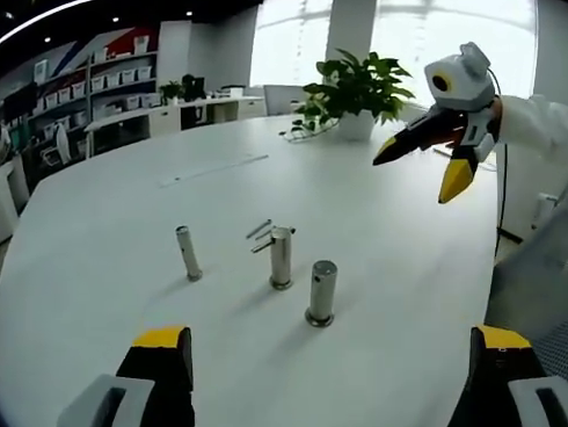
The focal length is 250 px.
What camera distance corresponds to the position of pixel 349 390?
0.15 meters

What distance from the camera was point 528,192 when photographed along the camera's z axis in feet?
4.51

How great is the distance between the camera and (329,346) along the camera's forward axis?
189 millimetres

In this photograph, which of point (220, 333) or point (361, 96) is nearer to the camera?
point (220, 333)

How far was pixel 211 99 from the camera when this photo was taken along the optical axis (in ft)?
10.60

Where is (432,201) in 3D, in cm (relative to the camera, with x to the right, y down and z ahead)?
(31.1, -2.9, 44.8)

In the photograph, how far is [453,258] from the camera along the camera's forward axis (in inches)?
11.23

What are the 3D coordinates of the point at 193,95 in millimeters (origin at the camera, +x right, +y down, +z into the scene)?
(-1440, -1762, 3247)

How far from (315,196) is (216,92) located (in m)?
3.84

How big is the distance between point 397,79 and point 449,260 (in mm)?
738

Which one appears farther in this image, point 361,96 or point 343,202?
point 361,96

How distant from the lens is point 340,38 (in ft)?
7.84

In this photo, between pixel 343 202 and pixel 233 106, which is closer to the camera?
pixel 343 202

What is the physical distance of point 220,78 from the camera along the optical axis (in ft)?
15.39

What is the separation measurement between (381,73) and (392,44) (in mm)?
1959

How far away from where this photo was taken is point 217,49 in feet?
14.89

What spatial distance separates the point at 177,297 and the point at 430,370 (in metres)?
0.26

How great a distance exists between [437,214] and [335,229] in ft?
0.72

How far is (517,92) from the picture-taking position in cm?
121.8

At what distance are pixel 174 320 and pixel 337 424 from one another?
17.2 centimetres

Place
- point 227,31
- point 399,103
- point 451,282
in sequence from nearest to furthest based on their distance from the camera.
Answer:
point 451,282 → point 399,103 → point 227,31

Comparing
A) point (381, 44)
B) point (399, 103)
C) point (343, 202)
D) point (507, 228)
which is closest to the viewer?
point (343, 202)

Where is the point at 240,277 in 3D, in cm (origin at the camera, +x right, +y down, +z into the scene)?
(-5.0, 7.0, 26.4)
